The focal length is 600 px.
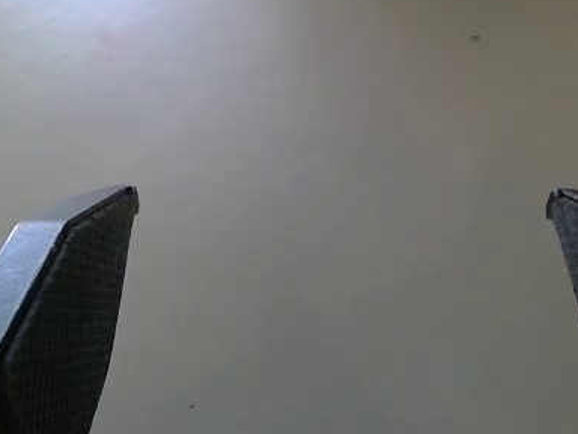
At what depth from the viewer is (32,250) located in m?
0.071

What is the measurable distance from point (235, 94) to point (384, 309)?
0.259 ft

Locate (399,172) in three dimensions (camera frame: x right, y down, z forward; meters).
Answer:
(0.026, -0.011, 0.143)

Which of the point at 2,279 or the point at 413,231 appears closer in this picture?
the point at 2,279

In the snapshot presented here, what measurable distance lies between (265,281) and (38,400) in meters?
0.072

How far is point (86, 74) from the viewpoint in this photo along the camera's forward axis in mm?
187

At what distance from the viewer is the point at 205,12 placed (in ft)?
0.636

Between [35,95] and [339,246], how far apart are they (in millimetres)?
116

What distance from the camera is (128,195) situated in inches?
3.91

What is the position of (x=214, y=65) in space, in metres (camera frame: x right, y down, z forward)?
(-0.023, -0.046, 0.178)

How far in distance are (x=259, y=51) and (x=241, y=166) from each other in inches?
1.75

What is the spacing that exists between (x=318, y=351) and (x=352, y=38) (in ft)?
0.313

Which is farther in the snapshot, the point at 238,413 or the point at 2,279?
the point at 238,413

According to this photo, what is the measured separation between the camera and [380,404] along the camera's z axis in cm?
11.5

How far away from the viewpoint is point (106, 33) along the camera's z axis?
7.75 inches

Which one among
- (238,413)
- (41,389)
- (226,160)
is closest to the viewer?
(41,389)

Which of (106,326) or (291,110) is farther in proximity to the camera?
(291,110)

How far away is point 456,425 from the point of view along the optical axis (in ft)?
0.354

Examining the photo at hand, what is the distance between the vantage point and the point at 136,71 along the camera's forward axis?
0.601ft

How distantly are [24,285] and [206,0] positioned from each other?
0.155 m

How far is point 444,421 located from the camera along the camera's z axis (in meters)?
0.109

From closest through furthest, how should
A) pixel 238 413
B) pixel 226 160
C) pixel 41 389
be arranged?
pixel 41 389 < pixel 238 413 < pixel 226 160

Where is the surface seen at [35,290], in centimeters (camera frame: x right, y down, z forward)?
(-2.8, 0.8, 6.6)
